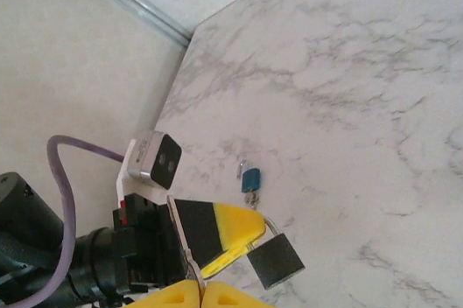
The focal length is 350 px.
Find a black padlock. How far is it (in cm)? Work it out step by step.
Position in the image: (275, 260)
Opposite edges: (256, 272), (294, 249)
Size in pixels = sqrt((294 - 256)**2 + (272 - 249)**2) = 44 px
Real size ~ 3.1 cm
Depth = focal length * real size / size in pixels = 350 * 3.1 / 44 = 24.7 cm
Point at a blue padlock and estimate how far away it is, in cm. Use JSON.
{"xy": [251, 181], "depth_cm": 40.1}
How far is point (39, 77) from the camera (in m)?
0.712
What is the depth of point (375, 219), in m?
0.272
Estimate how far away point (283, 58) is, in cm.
47.1
